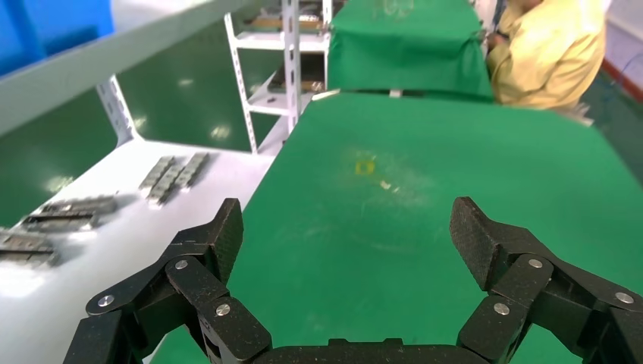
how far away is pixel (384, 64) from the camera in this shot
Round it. ~130 centimetres
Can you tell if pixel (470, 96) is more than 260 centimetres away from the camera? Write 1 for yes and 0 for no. 0
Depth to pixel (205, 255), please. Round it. ~11 centimetres
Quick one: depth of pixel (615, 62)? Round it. ~301 centimetres
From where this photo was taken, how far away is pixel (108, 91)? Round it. ~76 centimetres
